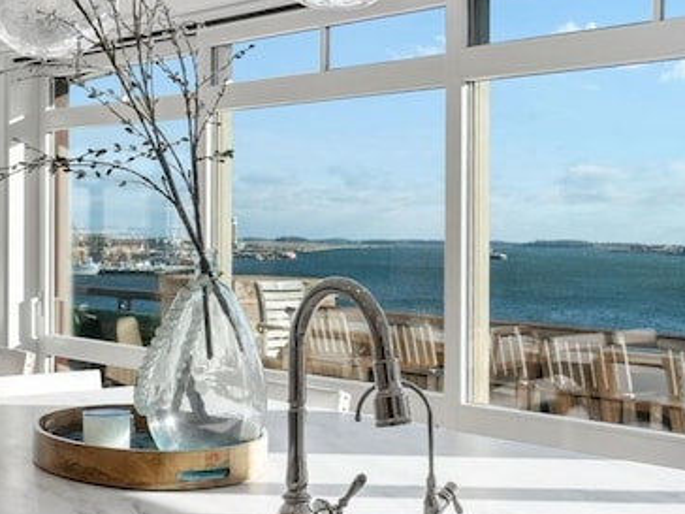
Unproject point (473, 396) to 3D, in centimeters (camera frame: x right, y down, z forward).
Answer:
(52, 55, 462)

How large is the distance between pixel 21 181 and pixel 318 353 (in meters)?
2.91

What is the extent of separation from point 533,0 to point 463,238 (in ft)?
3.06

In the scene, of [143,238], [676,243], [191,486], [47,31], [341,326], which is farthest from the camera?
[143,238]

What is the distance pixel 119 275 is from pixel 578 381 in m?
3.33

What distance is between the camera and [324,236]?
5.40 m

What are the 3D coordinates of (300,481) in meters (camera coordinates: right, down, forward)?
(-0.06, 0.30, 1.56)

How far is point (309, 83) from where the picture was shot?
5.33 meters

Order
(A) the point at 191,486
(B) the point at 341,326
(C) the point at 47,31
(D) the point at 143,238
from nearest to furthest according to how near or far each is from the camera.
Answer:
(A) the point at 191,486 < (C) the point at 47,31 < (B) the point at 341,326 < (D) the point at 143,238

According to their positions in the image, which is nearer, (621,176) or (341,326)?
(621,176)

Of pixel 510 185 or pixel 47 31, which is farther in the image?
pixel 510 185

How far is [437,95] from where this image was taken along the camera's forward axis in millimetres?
4790

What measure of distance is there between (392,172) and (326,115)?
0.50 meters

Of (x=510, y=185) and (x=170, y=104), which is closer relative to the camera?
(x=510, y=185)

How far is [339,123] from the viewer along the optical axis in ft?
17.2

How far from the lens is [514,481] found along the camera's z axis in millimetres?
2085

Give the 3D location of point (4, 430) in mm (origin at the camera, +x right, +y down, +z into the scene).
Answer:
(-748, 384, 2595)

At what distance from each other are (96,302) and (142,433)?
4.68 meters

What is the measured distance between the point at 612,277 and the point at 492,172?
71 cm

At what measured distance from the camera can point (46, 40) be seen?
2.69 metres

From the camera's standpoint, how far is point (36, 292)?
739 cm

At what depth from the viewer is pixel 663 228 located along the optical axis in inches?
156

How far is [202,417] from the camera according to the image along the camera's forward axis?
2089 mm
